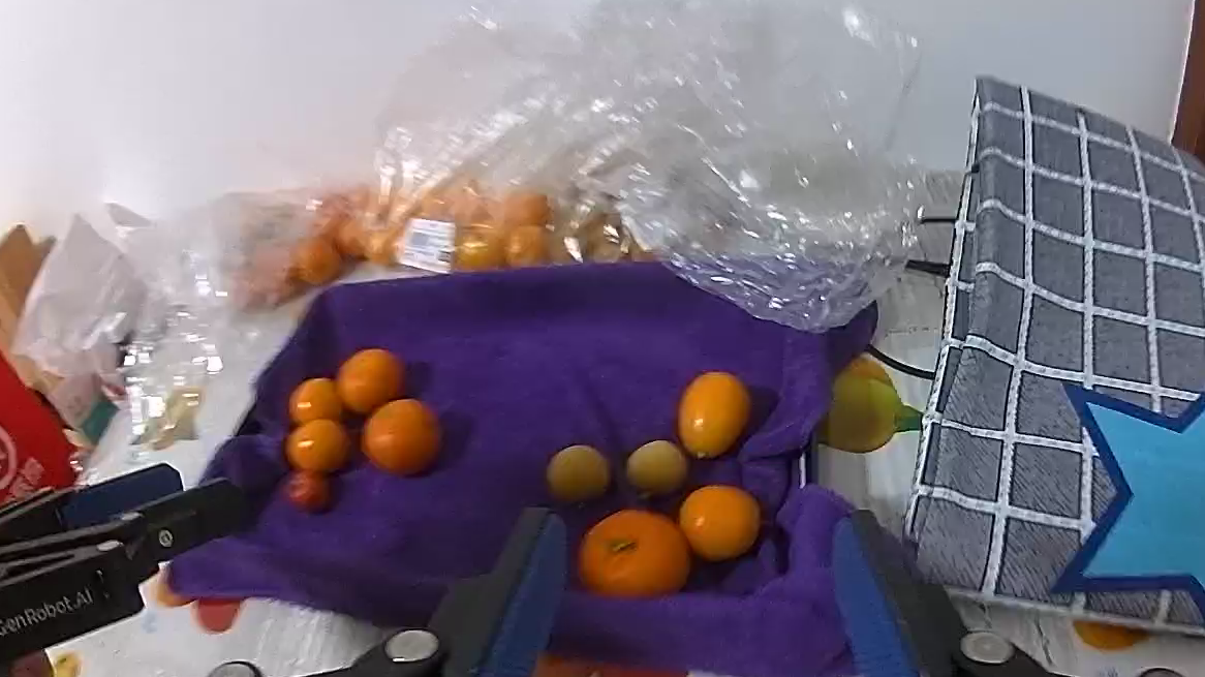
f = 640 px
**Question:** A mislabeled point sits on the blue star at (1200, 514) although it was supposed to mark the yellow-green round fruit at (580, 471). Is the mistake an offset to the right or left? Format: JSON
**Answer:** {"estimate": "right"}

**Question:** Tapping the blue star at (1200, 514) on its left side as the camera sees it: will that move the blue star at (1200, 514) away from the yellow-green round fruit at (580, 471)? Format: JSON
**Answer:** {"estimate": "yes"}

